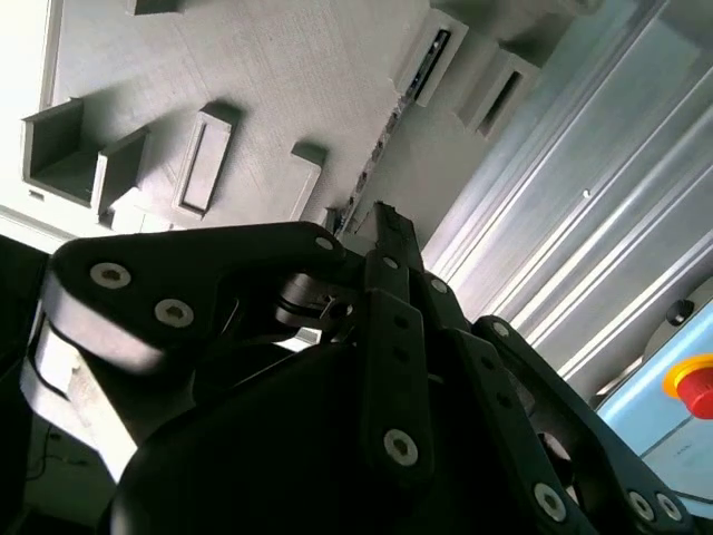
Estimate the slotted grey block at (216, 122)'s real width, not how big it looks in the image.
roughly 0.02 meters

How long do you think the slotted grey block at (216, 122) is?
Roughly 0.06 meters.

What's the depth of the slotted grey block at (216, 122) in this frame?
Somewhere near 0.21 meters.

